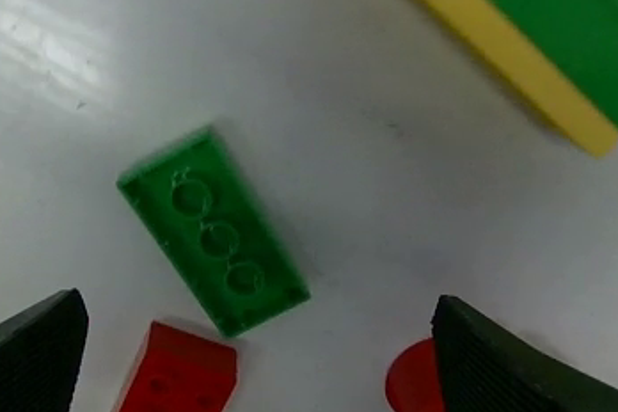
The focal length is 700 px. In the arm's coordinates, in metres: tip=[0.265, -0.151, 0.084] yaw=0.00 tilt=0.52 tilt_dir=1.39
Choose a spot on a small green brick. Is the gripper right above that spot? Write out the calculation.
Small green brick: pixel (212, 229)
Spot straight below the gripper: (243, 201)
Error right in the picture: about -0.009 m
Error up in the picture: about -0.008 m
Picture right, in the arm's axes = (cos(yaw), sin(yaw)) = (cos(0.00), sin(0.00)) = (1.000, 0.000)
Picture up, in the arm's axes = (-sin(yaw), cos(yaw)) = (0.000, 1.000)
Move = error right * picture right + error up * picture up = -0.009 * (1.000, 0.000) + (-0.008) * (0.000, 1.000) = (-0.009, -0.008) m
Goal = tip + move = (0.265, -0.151) + (-0.009, -0.008) = (0.256, -0.159) m
Distance to move = sqrt((-0.009)^2 + (-0.008)^2) = 0.012 m
Lined up (within 0.02 m)? 0.012 < 0.02, so yes
